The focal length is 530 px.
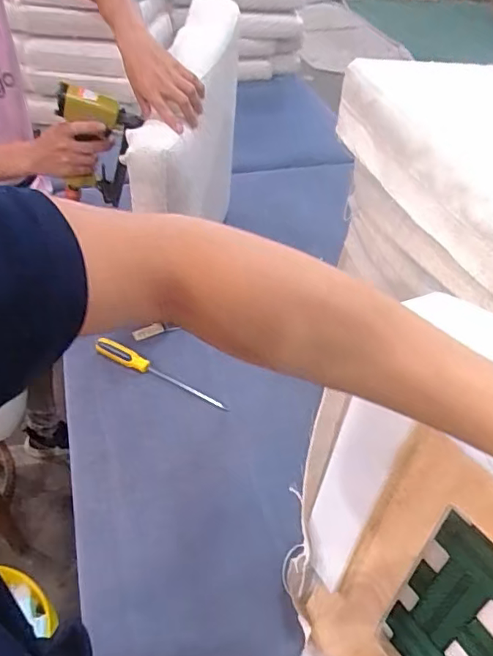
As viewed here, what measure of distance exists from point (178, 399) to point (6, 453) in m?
0.854

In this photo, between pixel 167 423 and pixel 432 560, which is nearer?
pixel 432 560

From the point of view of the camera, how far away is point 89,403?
0.944m

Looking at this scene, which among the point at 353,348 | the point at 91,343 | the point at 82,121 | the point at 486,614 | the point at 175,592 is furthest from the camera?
the point at 91,343

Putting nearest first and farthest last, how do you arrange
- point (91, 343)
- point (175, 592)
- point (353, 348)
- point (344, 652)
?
point (353, 348)
point (344, 652)
point (175, 592)
point (91, 343)

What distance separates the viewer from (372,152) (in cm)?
75.8

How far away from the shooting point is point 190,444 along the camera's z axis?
913 mm

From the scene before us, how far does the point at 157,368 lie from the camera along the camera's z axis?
102.8 cm

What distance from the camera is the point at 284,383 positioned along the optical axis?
0.960 metres

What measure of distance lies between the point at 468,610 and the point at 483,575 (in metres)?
0.046

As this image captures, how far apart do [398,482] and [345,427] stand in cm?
7.6

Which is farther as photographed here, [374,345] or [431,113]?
[431,113]

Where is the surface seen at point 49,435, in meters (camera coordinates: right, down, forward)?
(-0.619, 0.338, 1.677)

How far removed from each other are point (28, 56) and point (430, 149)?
4.777 feet

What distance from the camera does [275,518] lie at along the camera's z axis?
0.803 meters

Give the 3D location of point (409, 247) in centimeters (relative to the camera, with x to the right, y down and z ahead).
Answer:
(23.7, -11.7, 77.9)

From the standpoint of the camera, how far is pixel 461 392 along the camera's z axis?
297 mm

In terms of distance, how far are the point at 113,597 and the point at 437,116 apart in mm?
906

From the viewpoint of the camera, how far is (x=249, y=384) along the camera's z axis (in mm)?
995

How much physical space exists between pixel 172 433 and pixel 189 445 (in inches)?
1.49

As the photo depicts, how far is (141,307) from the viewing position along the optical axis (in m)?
0.323

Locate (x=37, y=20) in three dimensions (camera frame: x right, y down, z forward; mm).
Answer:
(-600, -882, 1562)

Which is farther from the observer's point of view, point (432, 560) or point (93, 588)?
point (93, 588)
